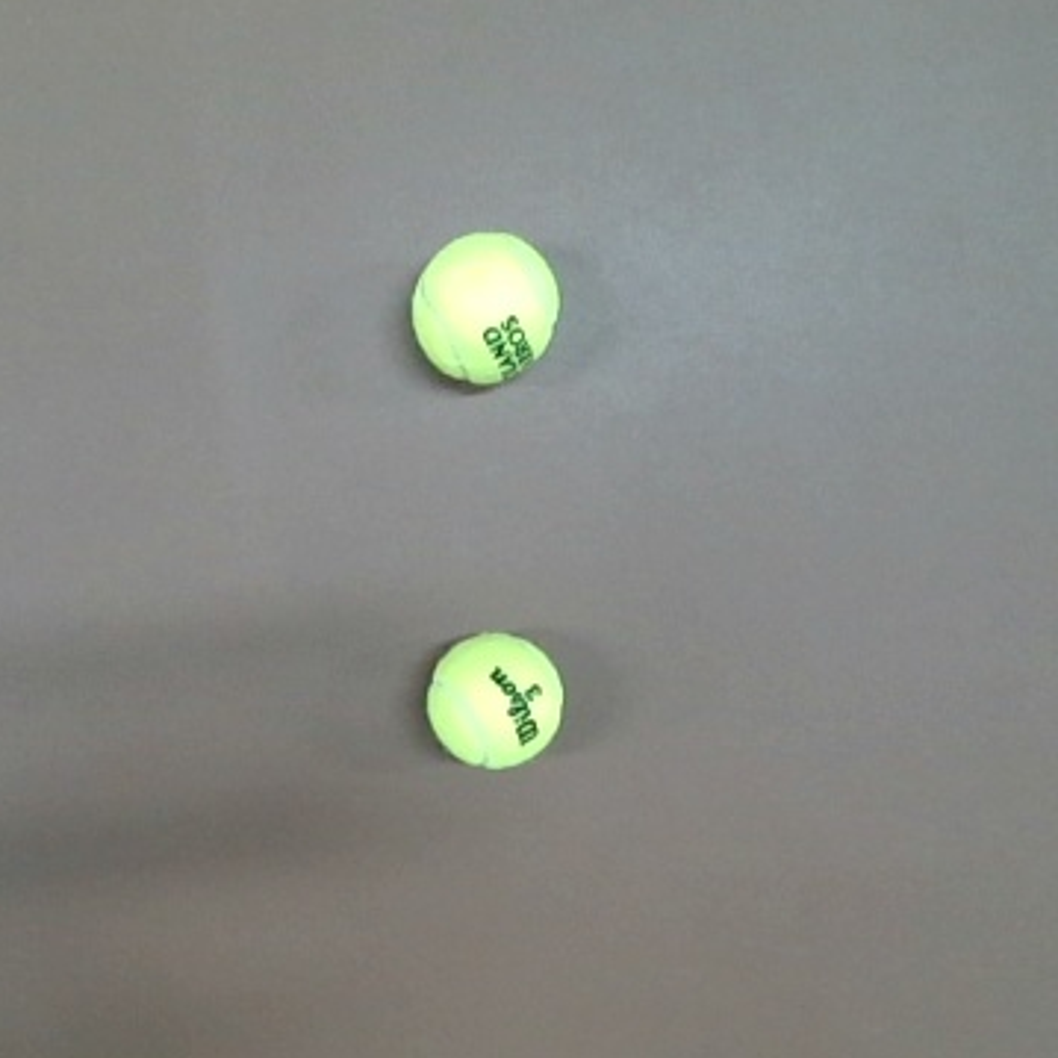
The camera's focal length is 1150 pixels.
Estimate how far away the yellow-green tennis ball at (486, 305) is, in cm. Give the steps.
True size ≈ 6.6 cm
Opposite edges: (486, 234), (486, 384)
Size in the image = 384 − 234 = 150 px
Distance from the camera = focal length × true size / size in the image = 1150 × 6.6 / 150 = 50.6 cm
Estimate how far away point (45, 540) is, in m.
0.599
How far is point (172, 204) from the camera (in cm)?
56.1
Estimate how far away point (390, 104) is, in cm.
54.8
